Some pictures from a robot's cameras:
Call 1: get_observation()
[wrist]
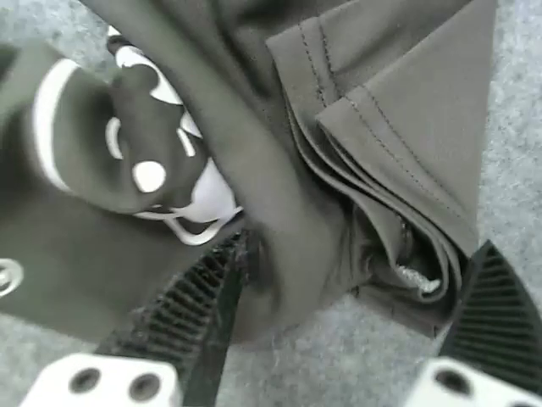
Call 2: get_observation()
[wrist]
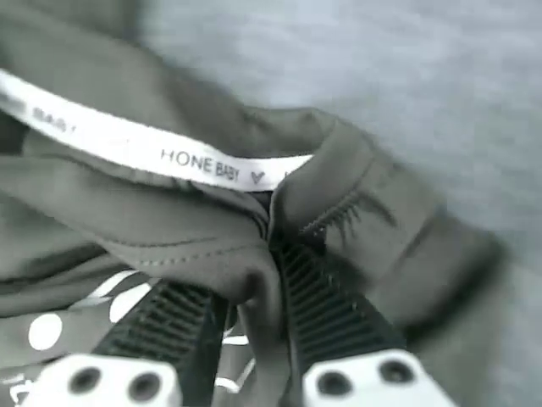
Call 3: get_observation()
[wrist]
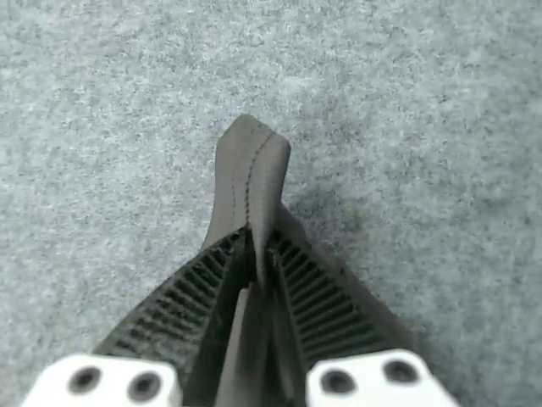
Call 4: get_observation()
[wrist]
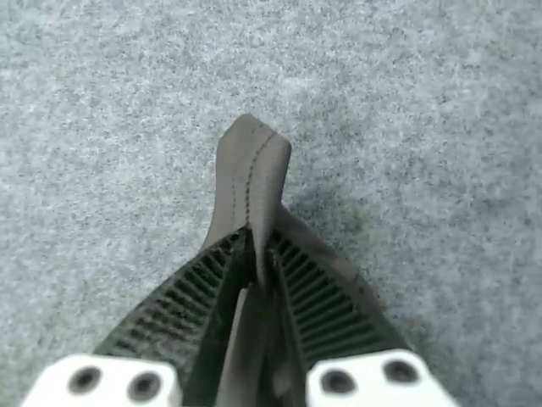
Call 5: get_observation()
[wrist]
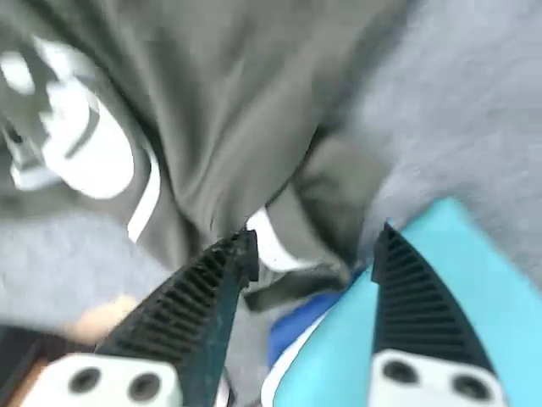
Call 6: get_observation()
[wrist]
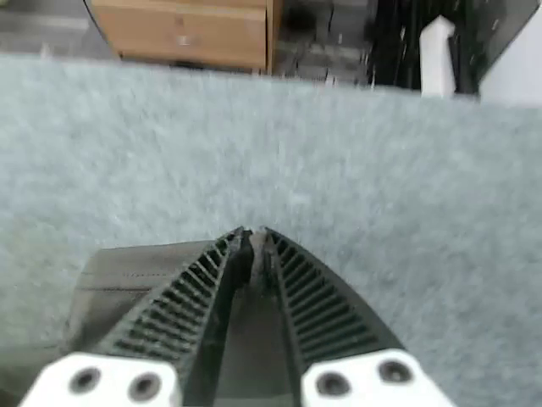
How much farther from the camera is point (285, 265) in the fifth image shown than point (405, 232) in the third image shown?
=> 67 millimeters
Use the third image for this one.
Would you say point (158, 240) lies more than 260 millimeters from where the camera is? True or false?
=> false
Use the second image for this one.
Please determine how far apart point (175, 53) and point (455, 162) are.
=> 89 millimeters
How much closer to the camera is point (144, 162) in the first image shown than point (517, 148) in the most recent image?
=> 194 millimeters
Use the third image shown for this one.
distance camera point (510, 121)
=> 145 millimeters
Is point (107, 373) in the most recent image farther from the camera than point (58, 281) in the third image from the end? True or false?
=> false
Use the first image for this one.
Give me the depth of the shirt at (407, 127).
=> 141 millimeters
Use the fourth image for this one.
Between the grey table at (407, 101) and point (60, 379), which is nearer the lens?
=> point (60, 379)
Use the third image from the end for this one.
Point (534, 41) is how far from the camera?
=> 149 millimeters
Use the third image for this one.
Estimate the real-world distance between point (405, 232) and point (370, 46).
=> 77 millimeters
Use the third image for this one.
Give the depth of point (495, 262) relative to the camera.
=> 138 millimeters
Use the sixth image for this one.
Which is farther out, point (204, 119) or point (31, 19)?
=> point (31, 19)
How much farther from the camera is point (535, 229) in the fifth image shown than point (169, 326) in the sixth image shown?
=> 114 millimeters
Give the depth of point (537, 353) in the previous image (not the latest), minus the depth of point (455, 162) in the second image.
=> 79 millimeters
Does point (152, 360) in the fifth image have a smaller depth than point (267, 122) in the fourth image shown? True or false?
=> true
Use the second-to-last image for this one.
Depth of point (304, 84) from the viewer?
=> 175 millimeters
